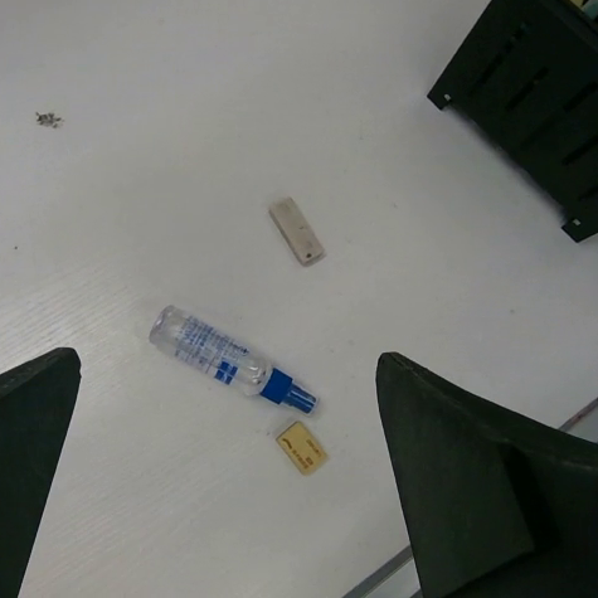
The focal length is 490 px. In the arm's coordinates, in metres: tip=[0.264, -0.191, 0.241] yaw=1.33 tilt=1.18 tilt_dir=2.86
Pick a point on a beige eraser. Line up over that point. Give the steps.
Beige eraser: at (302, 447)
Where the gripper would land: (205, 415)
Gap right in the picture ≈ 0.070 m
Gap up in the picture ≈ -0.022 m
Picture right, in the arm's axes = (cos(yaw), sin(yaw)) = (cos(1.33), sin(1.33)) = (0.238, 0.971)
Picture up, in the arm's axes = (-sin(yaw), cos(yaw)) = (-0.971, 0.238)
Move = gap right × picture right + gap up × picture up = 0.070 × (0.238, 0.971) + (-0.022) × (-0.971, 0.238) = (0.038, 0.063) m
Goal = tip + move = (0.264, -0.191) + (0.038, 0.063) = (0.302, -0.128) m
Length of the move = √(0.038² + 0.063²) = 0.074 m
Lined up to begin with (within 0.02 m)? 0.074 ≥ 0.02, so no
